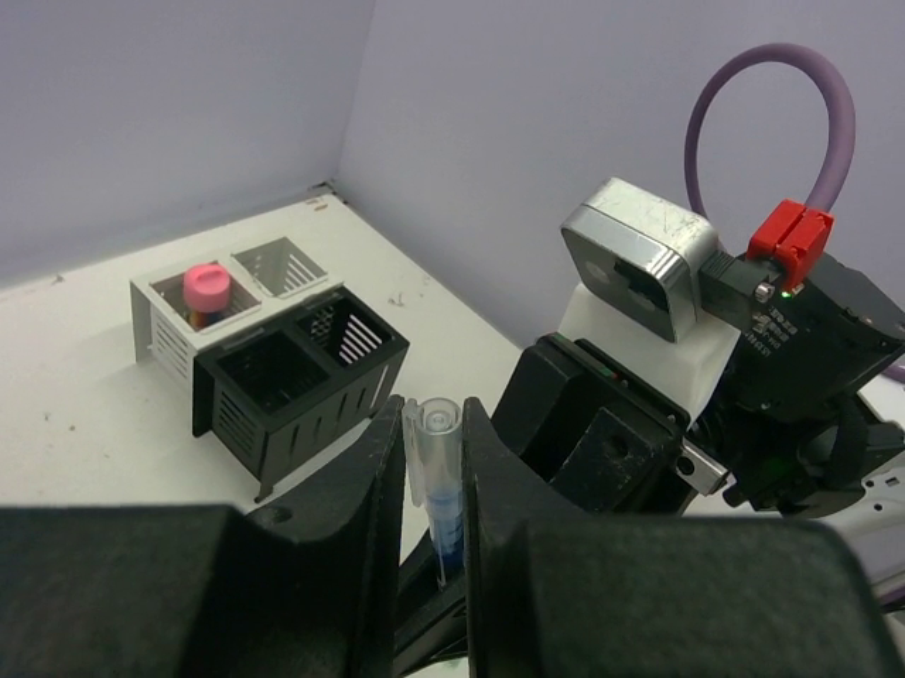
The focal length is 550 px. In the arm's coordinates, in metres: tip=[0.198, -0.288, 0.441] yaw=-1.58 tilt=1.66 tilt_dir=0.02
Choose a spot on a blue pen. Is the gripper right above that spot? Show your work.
Blue pen: at (436, 488)
Where the gripper would land: below the image
Error right in the image: about 0.004 m
Error up in the image: about -0.011 m (measured parallel to the ground, though from here the point appears above the landing spot)
Image right, in the arm's axes = (cos(yaw), sin(yaw)) = (cos(-1.58), sin(-1.58)) = (-0.009, -1.000)
Image up, in the arm's axes = (-sin(yaw), cos(yaw)) = (1.000, -0.009)
Move = error right * image right + error up * image up = 0.004 * (-0.009, -1.000) + (-0.011) * (1.000, -0.009) = (-0.011, -0.004) m
Target = tip + move = (0.198, -0.288) + (-0.011, -0.004) = (0.187, -0.292) m
Length of the move = sqrt((-0.011)^2 + (-0.004)^2) = 0.012 m
Lined up (within 0.02 m)? 0.012 < 0.02, so yes
